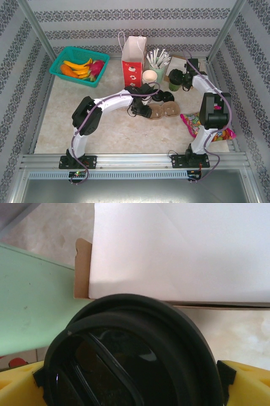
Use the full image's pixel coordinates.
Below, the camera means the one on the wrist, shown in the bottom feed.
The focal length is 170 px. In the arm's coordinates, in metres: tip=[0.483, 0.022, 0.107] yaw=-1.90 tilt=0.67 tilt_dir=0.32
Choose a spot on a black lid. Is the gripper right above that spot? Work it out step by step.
Black lid: pixel (130, 355)
Spot straight below the gripper: (136, 369)
Gap right in the picture ≈ 0.009 m (as if seen from straight overhead; perspective puts the point's pixel left of the landing spot)
Gap up in the picture ≈ 0.014 m
Picture right, in the arm's axes = (cos(yaw), sin(yaw)) = (cos(-1.90), sin(-1.90)) = (-0.323, -0.946)
Picture up, in the arm's axes = (-sin(yaw), cos(yaw)) = (0.946, -0.323)
Move = gap right · picture right + gap up · picture up = 0.009 · (-0.323, -0.946) + 0.014 · (0.946, -0.323) = (0.010, -0.013) m
New position = tip + move = (0.483, 0.022) + (0.010, -0.013) = (0.493, 0.009) m
Distance to move = √(0.010² + (-0.013)²) = 0.016 m
Lined up (within 0.02 m)? 0.016 < 0.02, so yes
